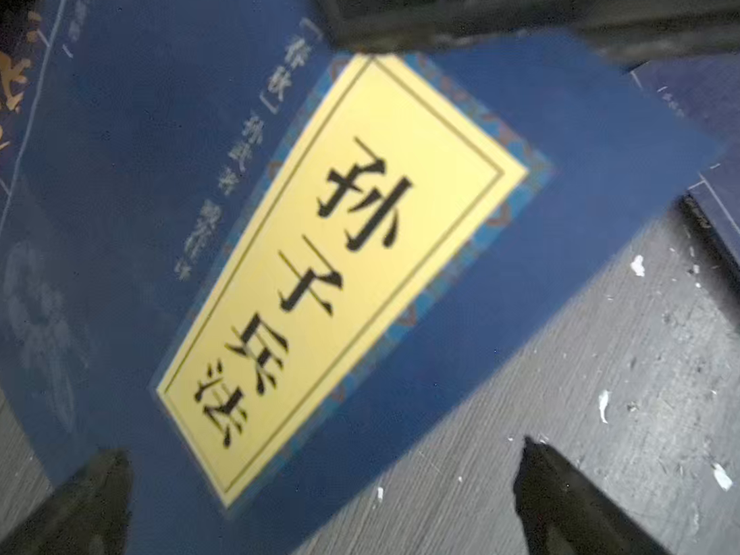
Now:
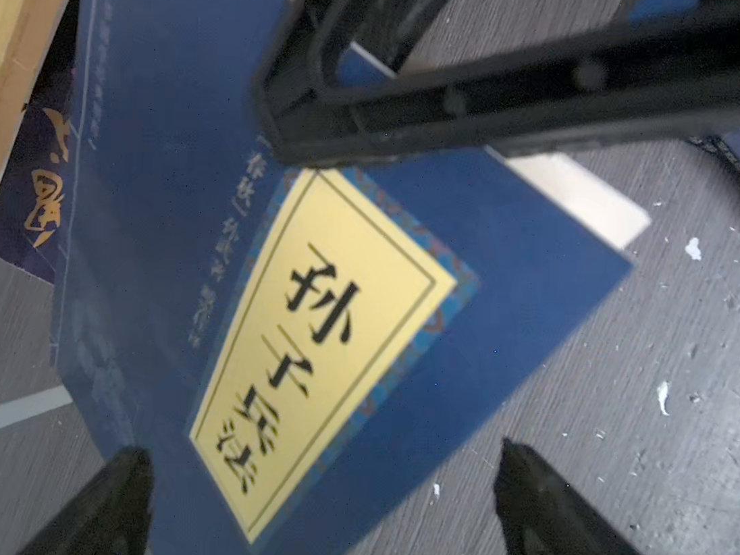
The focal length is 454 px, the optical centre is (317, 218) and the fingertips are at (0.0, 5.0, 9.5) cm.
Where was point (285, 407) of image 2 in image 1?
[298, 332]
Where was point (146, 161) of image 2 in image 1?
[140, 69]
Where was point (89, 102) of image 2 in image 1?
[70, 2]
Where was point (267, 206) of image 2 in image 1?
[305, 100]
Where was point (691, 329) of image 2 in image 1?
[632, 342]
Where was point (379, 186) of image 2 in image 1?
[444, 72]
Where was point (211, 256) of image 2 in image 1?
[221, 165]
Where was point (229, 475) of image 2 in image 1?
[208, 429]
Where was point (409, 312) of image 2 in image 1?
[470, 206]
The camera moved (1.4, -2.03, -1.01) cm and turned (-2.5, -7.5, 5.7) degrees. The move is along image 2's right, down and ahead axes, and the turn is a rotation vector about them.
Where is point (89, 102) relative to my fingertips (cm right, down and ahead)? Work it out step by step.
In image 1: (70, 2)
Lens distortion: small
With the camera's turn undone = (70, 2) rotated by (2.5, 7.5, -5.7) degrees = (118, 14)
Disparity in y = 14 - 102 = -88 px
Pixels from centre = 14 - 218 = -204 px
Depth = (focal length × move down - pixels from centre × move ahead) / disparity = (454 × (-2.03) - (-204) × (-1.01)) / (-88) = (-921.62 - 206.04) / (-88) = -1127.66 / (-88) = 12.8 cm
Right of the camera ≈ -6.5 cm
Down from the camera ≈ -3.1 cm
From the fingertips = (right, down, depth) - fingertips = (-6.5, -3.1, 12.8) - (0.0, 5.0, 9.5) = (-6.5, -8.1, 3.3) cm
Would the fingertips close on that exact spot? no
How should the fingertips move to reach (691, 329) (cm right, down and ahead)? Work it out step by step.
In image 1: (632, 342)
Lens distortion: small
With the camera's turn undone = (632, 342) rotated by (2.5, 7.5, -5.7) degrees = (737, 295)
Disparity in x = 737 - 691 = 46 px
Pixels from centre = 737 - 317 = 420 px
Depth = (focal length × move right - pixels from centre × move ahead) / disparity = (454 × 1.4 - 420 × (-1.01)) / 46 = (635.6 - (-424.2)) / 46 = 1059.8 / 46 = 23.0 cm
Right of the camera ≈ 18.9 cm
Down from the camera ≈ 5.3 cm
From the fingertips = (right, down, depth) - fingertips = (18.9, 5.3, 23.0) - (0.0, 5.0, 9.5) = (18.9, 0.3, 13.5) cm
Would the fingertips close on that exact spot? no
